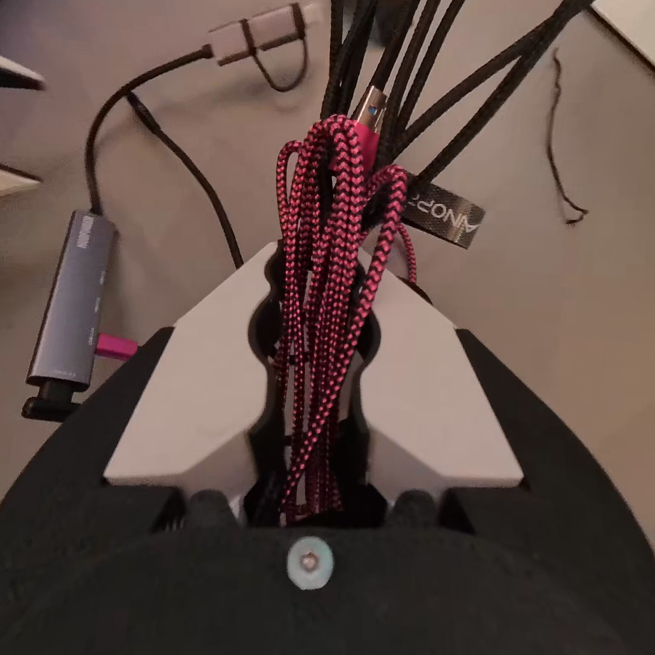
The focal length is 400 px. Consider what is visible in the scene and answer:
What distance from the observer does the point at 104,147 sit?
0.226m

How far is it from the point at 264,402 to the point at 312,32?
226mm

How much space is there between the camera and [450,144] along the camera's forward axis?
119 mm

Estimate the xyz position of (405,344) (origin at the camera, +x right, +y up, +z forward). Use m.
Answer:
(0.017, -0.003, 0.091)

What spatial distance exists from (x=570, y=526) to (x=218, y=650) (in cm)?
4.9

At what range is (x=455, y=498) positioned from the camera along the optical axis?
65 millimetres

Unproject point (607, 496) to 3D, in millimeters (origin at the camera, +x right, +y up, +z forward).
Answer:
(43, -25, 65)

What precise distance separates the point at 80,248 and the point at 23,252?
6.1 cm

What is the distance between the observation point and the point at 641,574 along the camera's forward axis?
0.057 meters

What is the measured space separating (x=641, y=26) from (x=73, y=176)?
1.035 feet

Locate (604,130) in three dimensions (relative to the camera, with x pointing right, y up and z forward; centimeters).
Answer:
(13.5, 9.8, 18.9)

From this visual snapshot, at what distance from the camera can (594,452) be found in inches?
7.55

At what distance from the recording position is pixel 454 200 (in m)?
0.133

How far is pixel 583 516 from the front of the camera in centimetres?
6.3

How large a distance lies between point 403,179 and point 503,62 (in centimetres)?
4.9

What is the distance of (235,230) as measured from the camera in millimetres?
215

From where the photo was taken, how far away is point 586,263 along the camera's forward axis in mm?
191

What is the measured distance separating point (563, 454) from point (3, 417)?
0.282 meters
